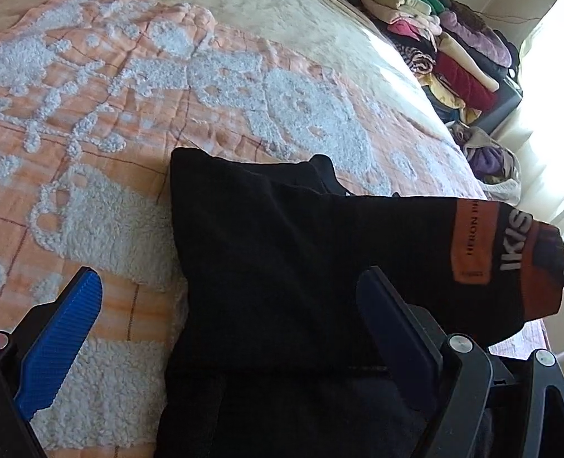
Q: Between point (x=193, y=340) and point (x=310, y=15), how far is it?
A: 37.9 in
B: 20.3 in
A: A
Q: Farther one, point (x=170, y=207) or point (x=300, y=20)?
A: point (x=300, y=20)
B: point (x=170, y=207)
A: A
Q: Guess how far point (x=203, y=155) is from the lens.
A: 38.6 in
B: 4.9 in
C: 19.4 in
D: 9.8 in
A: D
